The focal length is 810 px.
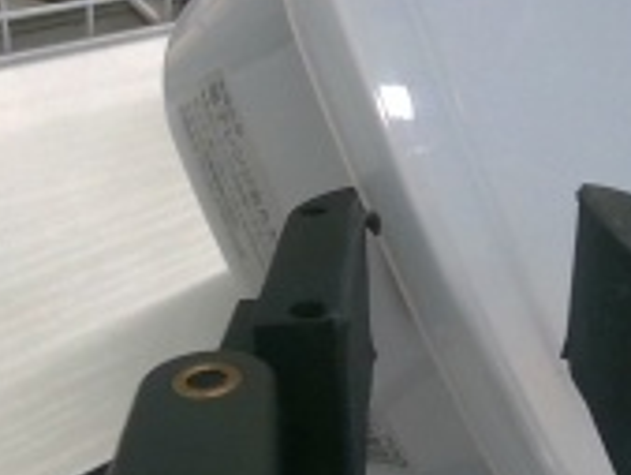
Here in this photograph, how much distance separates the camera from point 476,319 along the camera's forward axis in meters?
0.15

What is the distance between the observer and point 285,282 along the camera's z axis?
92 millimetres

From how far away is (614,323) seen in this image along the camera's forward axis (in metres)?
0.09

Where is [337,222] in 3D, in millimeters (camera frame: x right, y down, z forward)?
(3, -2, 111)

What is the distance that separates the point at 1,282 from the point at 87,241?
0.162ft

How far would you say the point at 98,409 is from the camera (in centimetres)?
37.7

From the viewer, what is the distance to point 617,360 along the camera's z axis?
9.0cm

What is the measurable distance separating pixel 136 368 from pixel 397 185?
28.0cm

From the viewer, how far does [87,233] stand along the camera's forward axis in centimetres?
46.0

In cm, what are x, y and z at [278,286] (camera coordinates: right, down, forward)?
(-0.4, 0.5, 9.2)

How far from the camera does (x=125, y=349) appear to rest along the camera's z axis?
40.7 cm

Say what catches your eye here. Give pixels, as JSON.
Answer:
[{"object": "container", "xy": [524, 147]}]

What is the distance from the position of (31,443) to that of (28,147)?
20.5 cm

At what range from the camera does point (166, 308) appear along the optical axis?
43.3cm
